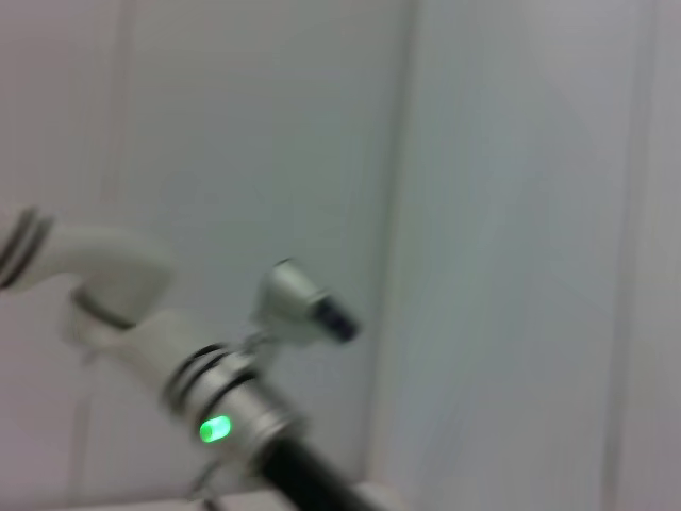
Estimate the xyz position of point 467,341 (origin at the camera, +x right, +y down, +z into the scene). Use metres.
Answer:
(0.139, 0.097, 0.748)

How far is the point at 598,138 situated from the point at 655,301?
0.170 meters

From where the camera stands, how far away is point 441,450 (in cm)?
76.9

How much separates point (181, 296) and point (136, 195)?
12.3cm

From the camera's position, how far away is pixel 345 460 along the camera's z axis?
0.851m

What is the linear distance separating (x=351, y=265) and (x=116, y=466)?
0.361 metres

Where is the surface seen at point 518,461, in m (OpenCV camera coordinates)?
(0.179, 0.214, 0.679)

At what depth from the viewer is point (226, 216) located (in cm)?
75.3

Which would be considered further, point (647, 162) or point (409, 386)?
point (409, 386)

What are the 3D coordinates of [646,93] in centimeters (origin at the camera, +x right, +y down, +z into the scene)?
(27.6, -15.2, 60.1)

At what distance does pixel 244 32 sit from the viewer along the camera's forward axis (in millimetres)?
747

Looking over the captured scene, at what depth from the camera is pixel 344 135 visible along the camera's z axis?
825mm

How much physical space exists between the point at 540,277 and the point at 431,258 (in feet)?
0.534

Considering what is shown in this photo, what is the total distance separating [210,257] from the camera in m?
0.747

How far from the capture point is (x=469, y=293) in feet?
2.463

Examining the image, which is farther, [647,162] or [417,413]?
[417,413]

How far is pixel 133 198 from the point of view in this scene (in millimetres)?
698

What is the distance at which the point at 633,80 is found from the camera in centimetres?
61.4

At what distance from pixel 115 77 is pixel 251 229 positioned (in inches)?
8.66

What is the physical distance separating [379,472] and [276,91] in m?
0.506
